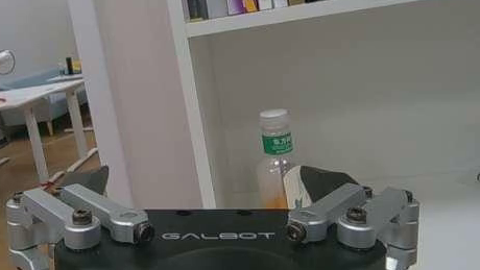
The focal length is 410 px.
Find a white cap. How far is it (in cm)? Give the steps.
Location: (273, 120)
Opposite edges: (260, 119), (289, 119)
Size in the image = 289 - 260 = 29 px
Actual size ≈ 4.0 cm
Depth = focal length · actual size / size in the image = 410 · 4.0 / 29 = 56.6 cm
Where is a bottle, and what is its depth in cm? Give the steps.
Location: (277, 163)
Opposite edges: (262, 158), (291, 158)
Size in the image = 291 - 262 = 29 px
Actual size ≈ 4.0 cm
Depth = focal length · actual size / size in the image = 410 · 4.0 / 29 = 56.6 cm
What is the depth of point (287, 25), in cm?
74.8
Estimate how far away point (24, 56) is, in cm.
564.5
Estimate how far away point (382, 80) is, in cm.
73.9
